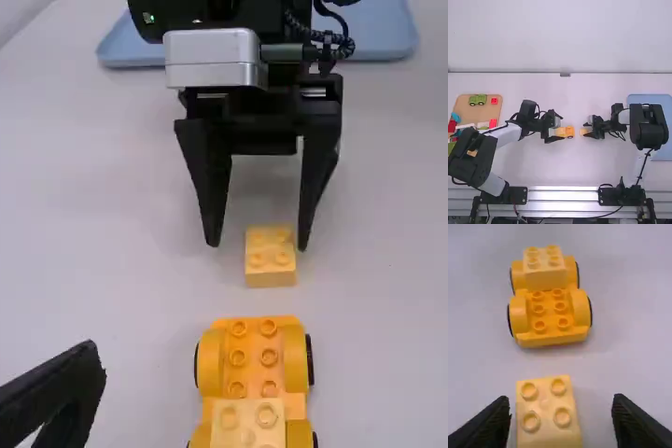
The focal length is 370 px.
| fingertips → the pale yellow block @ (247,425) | 8cm |
